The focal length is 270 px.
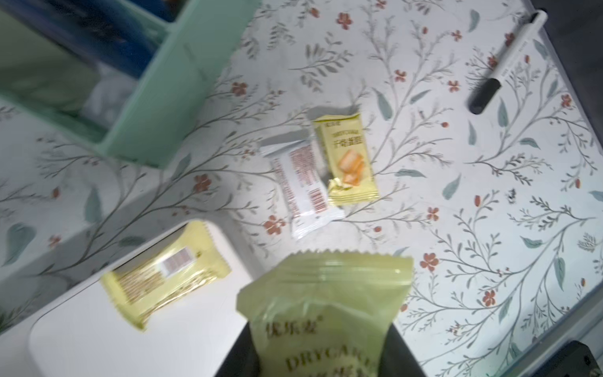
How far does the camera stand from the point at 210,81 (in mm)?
243

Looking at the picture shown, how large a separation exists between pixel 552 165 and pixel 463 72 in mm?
146

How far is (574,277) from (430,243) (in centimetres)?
18.2

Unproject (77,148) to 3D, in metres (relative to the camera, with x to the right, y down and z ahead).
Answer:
(-0.193, -0.033, 0.241)

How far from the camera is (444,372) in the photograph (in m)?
0.271

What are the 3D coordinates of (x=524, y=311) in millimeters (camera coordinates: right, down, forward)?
(243, 125, 282)

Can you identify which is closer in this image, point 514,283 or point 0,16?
point 0,16

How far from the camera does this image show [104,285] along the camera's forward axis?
0.224 metres

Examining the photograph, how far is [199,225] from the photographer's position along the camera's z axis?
0.239m

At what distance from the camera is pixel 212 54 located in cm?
22.1

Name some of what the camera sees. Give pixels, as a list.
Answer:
- yellow cookie [322,303]

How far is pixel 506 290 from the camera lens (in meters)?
0.280

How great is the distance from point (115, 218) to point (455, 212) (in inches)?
12.91

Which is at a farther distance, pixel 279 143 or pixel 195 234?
pixel 279 143

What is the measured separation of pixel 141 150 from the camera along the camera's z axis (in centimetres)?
19.5

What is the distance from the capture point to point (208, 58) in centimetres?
21.7

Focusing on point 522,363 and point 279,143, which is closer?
point 279,143

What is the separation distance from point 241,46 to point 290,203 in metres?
0.150
